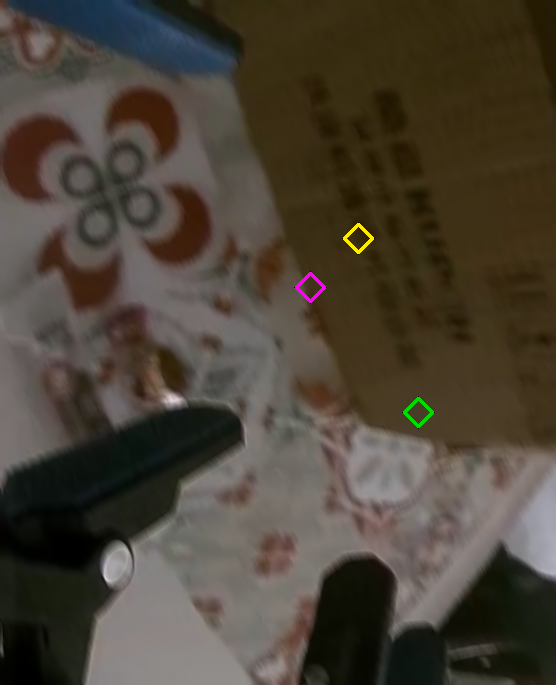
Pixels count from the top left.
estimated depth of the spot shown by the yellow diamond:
24.2 centimeters
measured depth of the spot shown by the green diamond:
27.2 centimeters
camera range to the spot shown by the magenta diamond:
28.6 centimeters
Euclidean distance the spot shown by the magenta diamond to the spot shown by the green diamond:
7.8 centimeters
